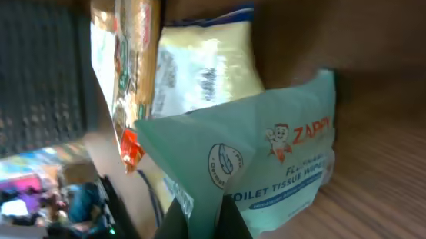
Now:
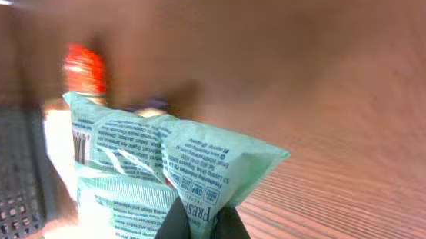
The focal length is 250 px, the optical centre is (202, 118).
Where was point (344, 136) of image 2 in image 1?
out of view
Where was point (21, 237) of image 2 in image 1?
[65, 141]
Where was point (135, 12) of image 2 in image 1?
out of view
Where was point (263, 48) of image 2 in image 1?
out of view
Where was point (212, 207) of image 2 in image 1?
moved
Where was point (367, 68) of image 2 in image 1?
out of view
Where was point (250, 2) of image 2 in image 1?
out of view
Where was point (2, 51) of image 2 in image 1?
out of view
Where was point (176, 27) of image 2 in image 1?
out of view
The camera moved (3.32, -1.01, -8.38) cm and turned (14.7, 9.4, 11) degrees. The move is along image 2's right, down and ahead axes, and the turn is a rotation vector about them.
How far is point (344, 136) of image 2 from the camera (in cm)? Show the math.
Same point in image 1: out of view, so can't triangulate
Estimated depth ≈ 16.3 cm
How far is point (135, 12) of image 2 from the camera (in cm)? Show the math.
Same point in image 1: out of view, so can't triangulate
Estimated depth ≈ 31.8 cm
